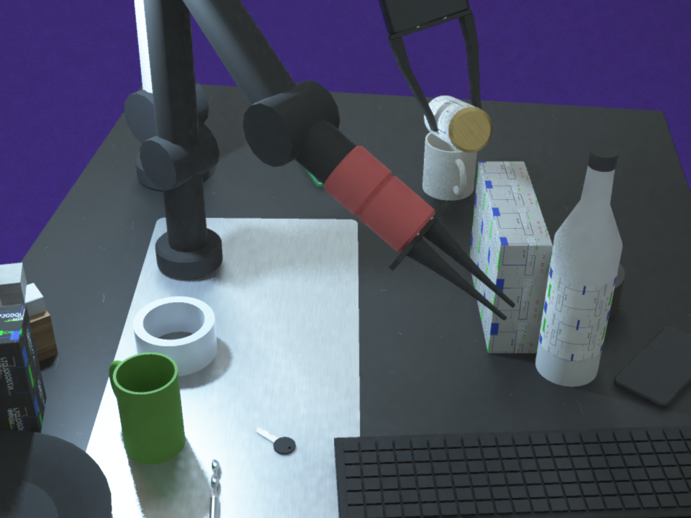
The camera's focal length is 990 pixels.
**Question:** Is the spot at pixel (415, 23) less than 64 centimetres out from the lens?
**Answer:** no

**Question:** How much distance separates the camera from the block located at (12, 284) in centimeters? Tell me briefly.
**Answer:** 116.5 centimetres or so.

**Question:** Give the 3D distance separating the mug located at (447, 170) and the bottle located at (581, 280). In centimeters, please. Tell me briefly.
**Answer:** Looks like 46.0 centimetres.

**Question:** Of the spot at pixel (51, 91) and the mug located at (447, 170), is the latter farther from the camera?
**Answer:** no

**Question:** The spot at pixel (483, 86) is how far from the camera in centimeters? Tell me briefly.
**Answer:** Roughly 367.6 centimetres.

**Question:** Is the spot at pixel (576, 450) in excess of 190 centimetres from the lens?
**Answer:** no

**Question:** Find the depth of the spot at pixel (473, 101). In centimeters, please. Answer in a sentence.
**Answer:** Its depth is about 119.6 centimetres.

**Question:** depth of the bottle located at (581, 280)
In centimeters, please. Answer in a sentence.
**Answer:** It's about 110.6 centimetres away.

